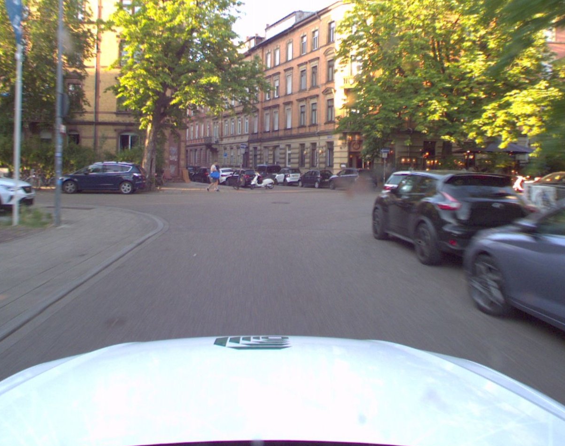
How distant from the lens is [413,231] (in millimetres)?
8133

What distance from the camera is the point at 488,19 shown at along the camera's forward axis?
13.1 feet

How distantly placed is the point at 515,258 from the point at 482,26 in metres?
2.18

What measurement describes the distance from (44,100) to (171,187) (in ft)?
29.9

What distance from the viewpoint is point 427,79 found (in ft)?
90.5

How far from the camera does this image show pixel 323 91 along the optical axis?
3957cm

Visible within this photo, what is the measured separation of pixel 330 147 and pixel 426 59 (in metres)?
14.2

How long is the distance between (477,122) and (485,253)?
76.5ft

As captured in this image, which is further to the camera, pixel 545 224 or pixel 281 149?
pixel 281 149

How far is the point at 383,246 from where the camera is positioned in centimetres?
921

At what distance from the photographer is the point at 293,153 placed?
45.3 metres

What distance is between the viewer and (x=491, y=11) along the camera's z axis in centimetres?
384

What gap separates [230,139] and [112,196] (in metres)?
39.6

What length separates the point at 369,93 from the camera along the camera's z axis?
2664 centimetres

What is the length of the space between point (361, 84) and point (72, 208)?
891 inches

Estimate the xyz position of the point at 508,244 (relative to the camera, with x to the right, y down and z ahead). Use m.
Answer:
(2.19, 0.18, 4.78)

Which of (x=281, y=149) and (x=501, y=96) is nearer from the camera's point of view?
(x=501, y=96)

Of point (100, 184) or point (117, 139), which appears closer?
point (100, 184)

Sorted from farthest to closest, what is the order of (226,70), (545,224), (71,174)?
(226,70)
(71,174)
(545,224)

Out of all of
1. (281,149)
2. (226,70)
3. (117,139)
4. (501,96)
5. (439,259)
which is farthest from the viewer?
(281,149)

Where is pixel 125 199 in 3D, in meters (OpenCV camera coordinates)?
(-6.96, -1.06, 19.58)

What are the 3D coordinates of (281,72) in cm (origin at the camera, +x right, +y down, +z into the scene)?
(-32, -1574, 4677)

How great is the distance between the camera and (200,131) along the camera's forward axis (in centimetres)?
6942
